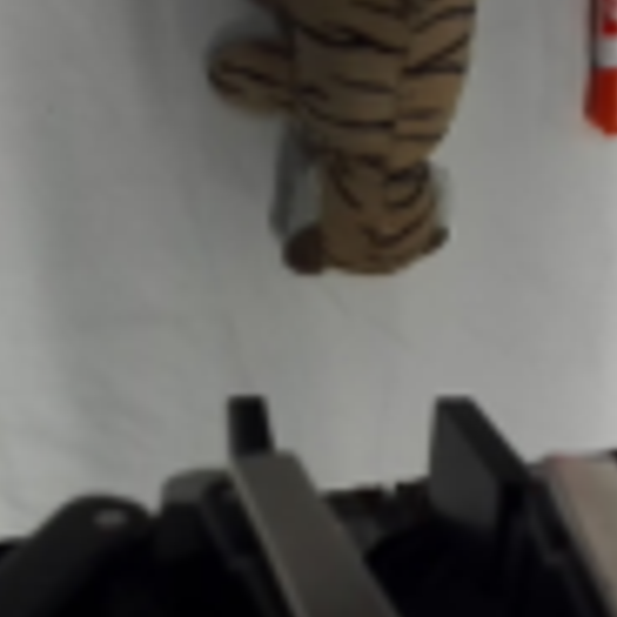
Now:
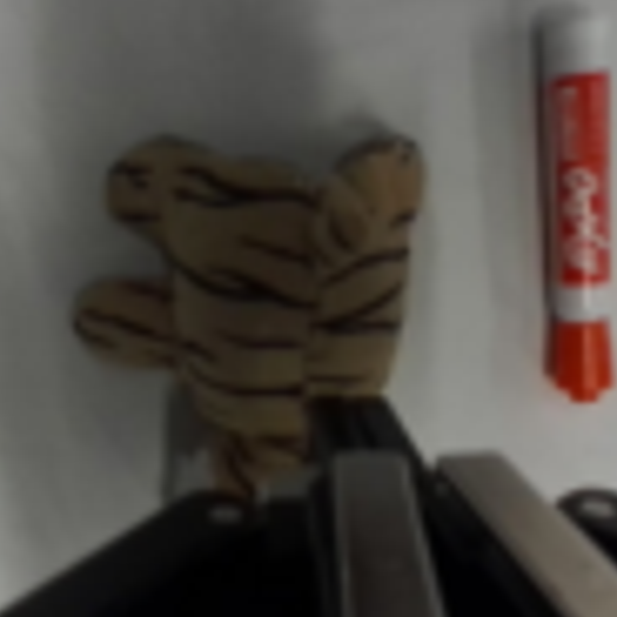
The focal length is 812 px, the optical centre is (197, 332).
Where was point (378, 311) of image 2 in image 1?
[451, 56]
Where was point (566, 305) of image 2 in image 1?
[605, 54]
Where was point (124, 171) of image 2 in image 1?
out of view
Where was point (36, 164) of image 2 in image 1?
out of view
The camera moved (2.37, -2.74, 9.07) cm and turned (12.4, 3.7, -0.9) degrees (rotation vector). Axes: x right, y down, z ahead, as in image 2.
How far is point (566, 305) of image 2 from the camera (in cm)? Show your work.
Match in image 1: (605, 54)
Lens distortion: small
Corrected for the turn = (605, 54) rotated by (-12.4, -3.7, 0.9) degrees = (527, 250)
Disparity in y = 250 - 305 = -55 px
Pixels from centre = 250 - 332 = -82 px
Depth = (focal length * move down - pixels from centre * move ahead) / disparity = (812 * (-2.74) - (-82) * 9.07) / (-55) = (-2224.88 - (-743.74)) / (-55) = -1481.14 / (-55) = 26.9 cm
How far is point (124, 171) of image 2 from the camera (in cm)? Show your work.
Match in image 1: out of view, so can't triangulate
Depth by eye ≈ 23.7 cm
